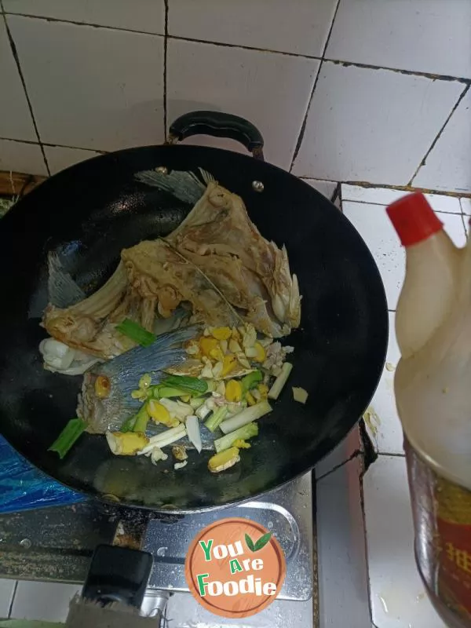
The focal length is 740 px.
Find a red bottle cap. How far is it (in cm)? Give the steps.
Location: (414, 219)
Edge pixels: (396, 201), (429, 236)
Span in pixels = √((429 − 396)² + (236 − 201)²) = 48 px
Actual span ≈ 3.8 cm
Depth = focal length × actual span / span in pixels = 740 × 3.8 / 48 = 58.6 cm
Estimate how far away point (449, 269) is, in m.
0.577
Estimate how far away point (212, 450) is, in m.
0.860
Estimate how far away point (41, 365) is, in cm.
86.4
